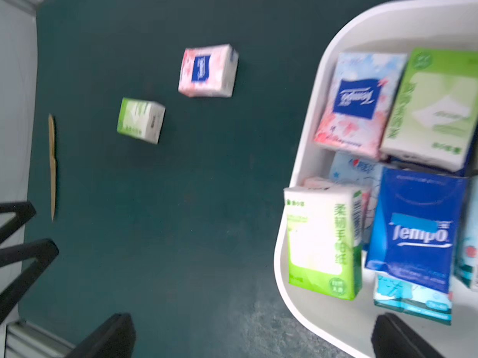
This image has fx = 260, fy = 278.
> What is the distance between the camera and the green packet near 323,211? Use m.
Measured from the camera, the green packet near 323,211 is 0.19 meters away.
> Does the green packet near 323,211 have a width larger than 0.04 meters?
yep
